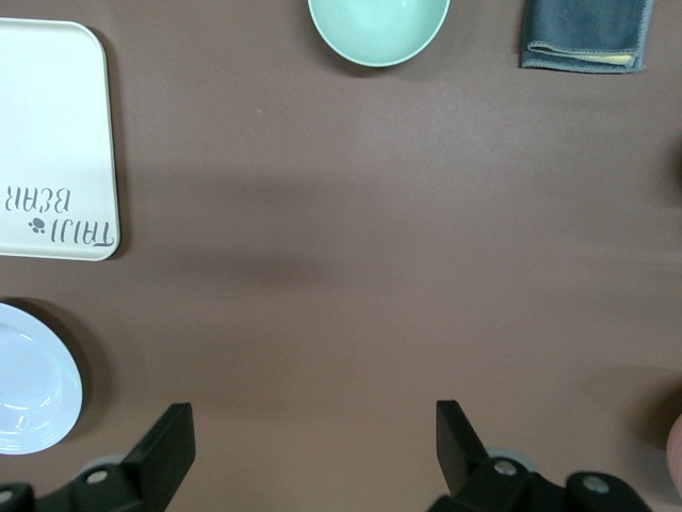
What's the z-distance of the surface at x=334, y=106 from the camera? Answer in m. Number only. 0.455
Checking: how far is the surface at x=48, y=341 from my camera right now? Answer in m. Number only. 0.513
what depth is the surface at x=192, y=93 at
Answer in m. Number only. 0.459
Quick check: how far is the surface at x=131, y=100 from the surface at x=48, y=341? Answer in m. Number only. 0.316
Distance of the surface at x=168, y=205 from the lens? Answer in m. Number only. 0.492
Does the surface at x=215, y=309 sit beyond the 0.23 metres mark from the camera? (yes/no) Yes
Measure how far the surface at x=334, y=106 and the surface at x=215, y=309 are from each other. Answer in m. Number only. 0.286
